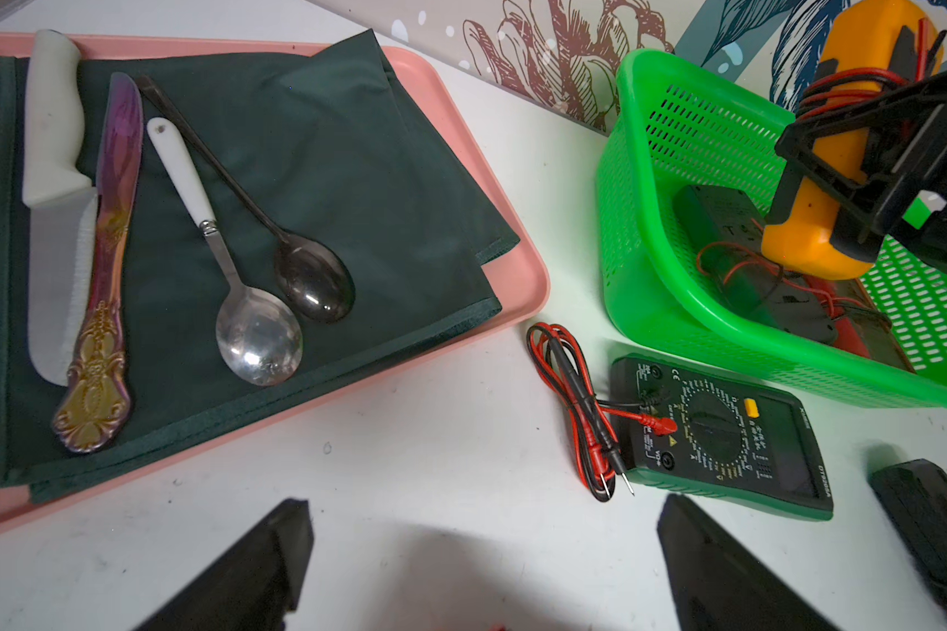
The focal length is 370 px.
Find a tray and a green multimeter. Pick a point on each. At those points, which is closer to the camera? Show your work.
Tray: at (520, 284), depth ≈ 28.3 cm
Green multimeter: at (742, 452), depth ≈ 25.4 cm
Compare the depths: 25.4 < 28.3
Answer: green multimeter
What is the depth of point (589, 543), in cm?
22.0
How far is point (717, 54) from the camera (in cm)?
40.2
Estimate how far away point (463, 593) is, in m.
0.19
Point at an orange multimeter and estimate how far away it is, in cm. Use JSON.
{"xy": [882, 51], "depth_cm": 20.4}
